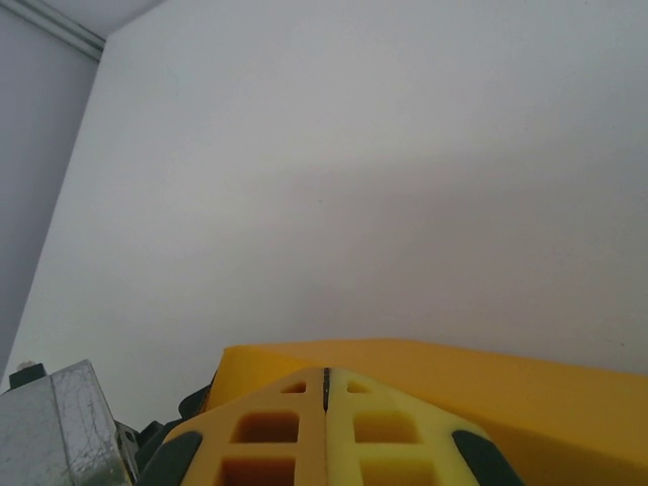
Can you tell how much farther the camera is from the spot at [237, 227] than from the spot at [330, 395]?
(A) 33.7 cm
(B) 23.1 cm
(C) 49.1 cm
(D) 71.5 cm
Answer: (B)
Let me know the depth of the spot at [490, 73].
(A) 38.6 cm
(B) 21.3 cm
Answer: (B)
If I drew a straight line from the spot at [564, 109] to the spot at [585, 89], how long would it be in centimeters?
Answer: 1.2 cm
Depth of the spot at [594, 286] from the viewer?
(A) 8.0 cm
(B) 11.4 cm
(C) 16.1 cm
(D) 22.9 cm
Answer: (C)
Distance of the spot at [585, 89] from the lens?
(A) 18.2 cm
(B) 50.1 cm
(C) 30.2 cm
Answer: (A)
Please compute the straight-line distance between the spot at [330, 395] and the spot at [273, 391]. (Unit: centimeters)
Answer: 1.2 cm
